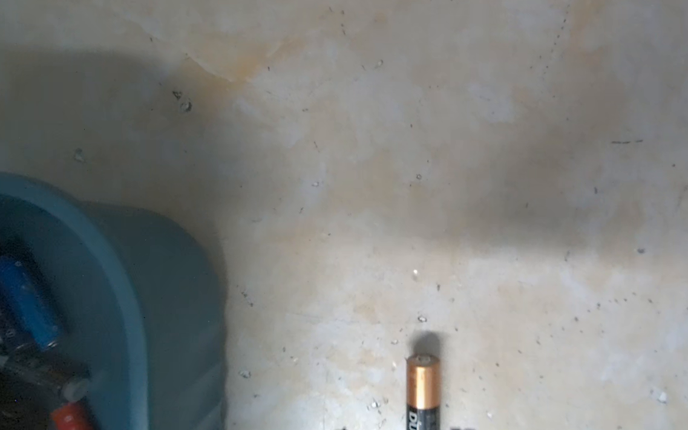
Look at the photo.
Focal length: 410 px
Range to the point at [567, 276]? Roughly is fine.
Estimated at 6 inches.

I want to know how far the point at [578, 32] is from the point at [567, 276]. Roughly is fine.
The distance is about 4 inches.

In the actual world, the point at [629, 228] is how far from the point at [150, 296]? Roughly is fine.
That's roughly 7 inches.

